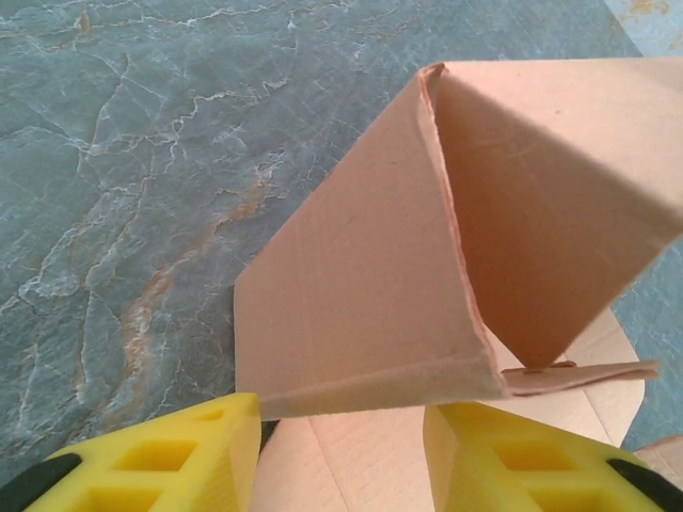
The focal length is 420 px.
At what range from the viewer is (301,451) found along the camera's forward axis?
5.26 inches

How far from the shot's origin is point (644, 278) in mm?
295

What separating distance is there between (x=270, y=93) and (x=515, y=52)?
0.244 m

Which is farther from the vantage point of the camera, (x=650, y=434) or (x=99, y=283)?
(x=650, y=434)

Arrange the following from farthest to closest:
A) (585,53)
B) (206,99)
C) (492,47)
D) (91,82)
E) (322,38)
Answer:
1. (585,53)
2. (492,47)
3. (322,38)
4. (206,99)
5. (91,82)

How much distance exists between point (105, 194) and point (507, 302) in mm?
123

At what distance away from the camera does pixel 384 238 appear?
0.071 m

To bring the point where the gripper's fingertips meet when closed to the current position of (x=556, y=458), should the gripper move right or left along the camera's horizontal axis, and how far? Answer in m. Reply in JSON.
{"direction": "right", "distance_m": 0.034}

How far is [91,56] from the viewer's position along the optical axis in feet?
0.488

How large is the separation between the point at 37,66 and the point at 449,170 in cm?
14.4

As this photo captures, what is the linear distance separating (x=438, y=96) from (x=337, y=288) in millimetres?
39

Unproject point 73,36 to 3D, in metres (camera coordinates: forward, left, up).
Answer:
(0.148, 0.094, 0.079)

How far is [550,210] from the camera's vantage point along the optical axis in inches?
2.55

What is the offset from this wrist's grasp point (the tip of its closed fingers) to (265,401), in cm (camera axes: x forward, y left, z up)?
(1.4, 1.9, -0.2)

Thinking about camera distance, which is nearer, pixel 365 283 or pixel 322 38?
pixel 365 283

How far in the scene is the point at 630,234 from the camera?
5.9 centimetres

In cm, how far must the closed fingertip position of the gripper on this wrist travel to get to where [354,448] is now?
5.8

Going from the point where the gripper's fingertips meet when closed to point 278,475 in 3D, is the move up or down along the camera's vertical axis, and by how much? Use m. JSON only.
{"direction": "down", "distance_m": 0.032}

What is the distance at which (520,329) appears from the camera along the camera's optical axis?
7.7 centimetres

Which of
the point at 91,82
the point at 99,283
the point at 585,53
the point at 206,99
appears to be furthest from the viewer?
the point at 585,53

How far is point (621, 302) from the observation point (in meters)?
0.268

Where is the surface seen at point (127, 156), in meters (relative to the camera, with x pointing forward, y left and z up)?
(0.142, 0.071, 0.034)

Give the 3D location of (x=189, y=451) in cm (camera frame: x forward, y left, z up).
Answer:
(7.0, 2.5, -3.3)

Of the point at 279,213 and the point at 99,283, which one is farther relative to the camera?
the point at 279,213

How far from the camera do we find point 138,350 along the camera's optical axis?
4.78 inches

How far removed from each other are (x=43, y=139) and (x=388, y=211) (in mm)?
120

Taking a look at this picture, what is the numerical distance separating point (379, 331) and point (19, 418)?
0.096 meters
